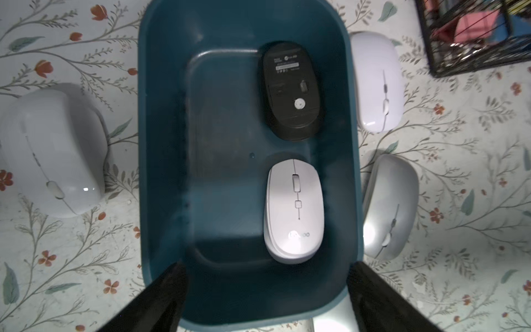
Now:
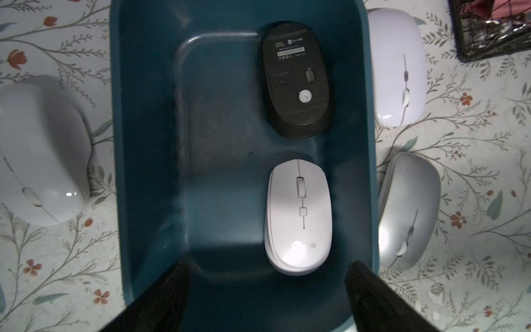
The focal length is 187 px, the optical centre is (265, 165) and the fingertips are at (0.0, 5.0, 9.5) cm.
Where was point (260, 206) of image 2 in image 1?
[260, 201]
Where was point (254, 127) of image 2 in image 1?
[254, 131]
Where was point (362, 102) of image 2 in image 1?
[347, 110]
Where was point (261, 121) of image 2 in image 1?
[261, 125]
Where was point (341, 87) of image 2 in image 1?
[330, 96]
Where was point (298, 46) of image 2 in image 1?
[293, 61]
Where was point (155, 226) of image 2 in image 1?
[167, 218]
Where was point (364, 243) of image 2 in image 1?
[352, 232]
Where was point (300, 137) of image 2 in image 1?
[295, 139]
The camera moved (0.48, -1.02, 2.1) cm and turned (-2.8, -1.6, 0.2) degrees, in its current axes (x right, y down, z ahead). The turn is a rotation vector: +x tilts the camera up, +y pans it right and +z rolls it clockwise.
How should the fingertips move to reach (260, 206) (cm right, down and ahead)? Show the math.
Same point in image 1: (260, 201)
Lens distortion: small
With the camera's turn undone = (260, 201) rotated by (2.8, 1.6, -0.2) degrees = (265, 192)
Disparity in y = 192 − 206 = -14 px
Pixels from centre = 192 − 165 = 27 px
Depth = (focal length × move down − pixels from centre × move ahead) ÷ disparity = (187 × (-1.02) − 27 × 2.1) ÷ (-14) = (-190.74 − 56.7) ÷ (-14) = -247.44 ÷ (-14) = 17.7 cm
Right of the camera ≈ -0.4 cm
Down from the camera ≈ 3.7 cm
From the fingertips = (right, down, depth) − fingertips = (-0.4, 3.7, 17.7) − (0.0, 5.0, 9.5) = (-0.4, -1.3, 8.2) cm
Is that point where the fingertips would close? no
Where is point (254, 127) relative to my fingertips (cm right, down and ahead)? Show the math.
Same point in image 1: (254, 131)
Lens distortion: small
With the camera's turn undone = (254, 131) rotated by (2.8, 1.6, -0.2) degrees = (259, 122)
Disparity in x = 259 − 254 = 5 px, too small to triangulate
Depth ≈ 17.8 cm
Right of the camera ≈ -1.0 cm
Down from the camera ≈ -3.4 cm
From the fingertips = (right, down, depth) − fingertips = (-1.0, -3.4, 17.8) − (0.0, 5.0, 9.5) = (-1.0, -8.4, 8.3) cm
Is that point where the fingertips would close? no
